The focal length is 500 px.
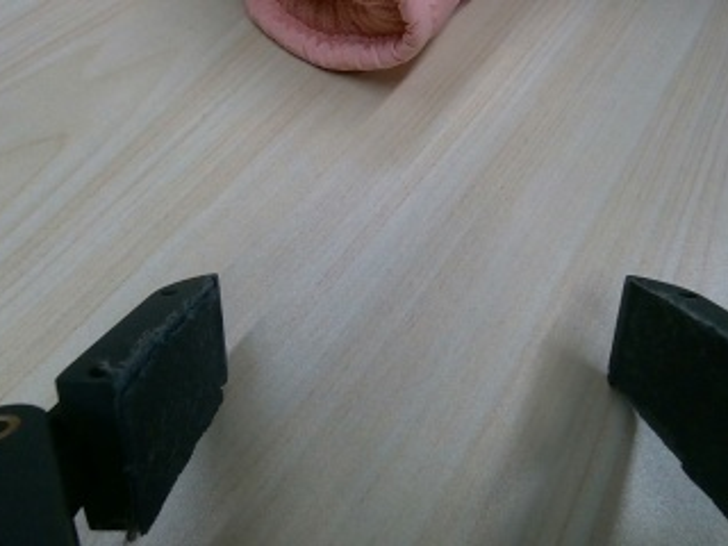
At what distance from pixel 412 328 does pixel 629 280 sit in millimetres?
45

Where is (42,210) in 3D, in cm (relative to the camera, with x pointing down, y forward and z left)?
(-1.6, 12.5, 8.1)

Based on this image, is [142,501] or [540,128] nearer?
[142,501]

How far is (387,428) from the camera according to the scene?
100mm

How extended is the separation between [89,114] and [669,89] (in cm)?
16.7

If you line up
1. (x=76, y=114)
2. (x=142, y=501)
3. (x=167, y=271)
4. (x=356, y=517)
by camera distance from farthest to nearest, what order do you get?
(x=76, y=114) > (x=167, y=271) > (x=356, y=517) > (x=142, y=501)

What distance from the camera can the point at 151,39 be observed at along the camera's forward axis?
15.4cm

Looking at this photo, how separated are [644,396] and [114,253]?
11.7 cm

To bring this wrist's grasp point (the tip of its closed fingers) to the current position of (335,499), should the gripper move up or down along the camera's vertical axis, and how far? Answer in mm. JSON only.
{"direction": "down", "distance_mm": 36}

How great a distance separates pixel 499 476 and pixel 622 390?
31mm

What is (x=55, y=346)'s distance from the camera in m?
0.109

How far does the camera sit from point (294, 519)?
0.304ft

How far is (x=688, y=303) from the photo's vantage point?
0.074m

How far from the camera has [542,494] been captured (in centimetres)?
9.4

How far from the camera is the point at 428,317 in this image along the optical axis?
0.111 m

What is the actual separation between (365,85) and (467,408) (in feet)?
0.312

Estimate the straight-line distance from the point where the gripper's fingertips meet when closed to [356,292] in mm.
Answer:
14

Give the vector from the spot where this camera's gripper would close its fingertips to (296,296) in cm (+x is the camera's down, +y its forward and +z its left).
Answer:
(-0.2, 0.0, 2.8)

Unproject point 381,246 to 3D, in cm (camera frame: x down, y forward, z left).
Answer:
(-0.6, 11.9, -0.4)

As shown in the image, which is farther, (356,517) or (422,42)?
(422,42)

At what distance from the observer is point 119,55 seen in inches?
5.94

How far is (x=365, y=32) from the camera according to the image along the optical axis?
0.135 metres

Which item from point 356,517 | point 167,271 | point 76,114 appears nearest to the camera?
point 356,517

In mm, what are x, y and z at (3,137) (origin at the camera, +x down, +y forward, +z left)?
(-37, 137, 99)

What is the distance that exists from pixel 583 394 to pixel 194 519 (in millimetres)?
81

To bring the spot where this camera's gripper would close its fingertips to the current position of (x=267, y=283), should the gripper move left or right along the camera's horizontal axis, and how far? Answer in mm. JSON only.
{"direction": "left", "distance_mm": 35}

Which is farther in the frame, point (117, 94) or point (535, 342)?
point (117, 94)
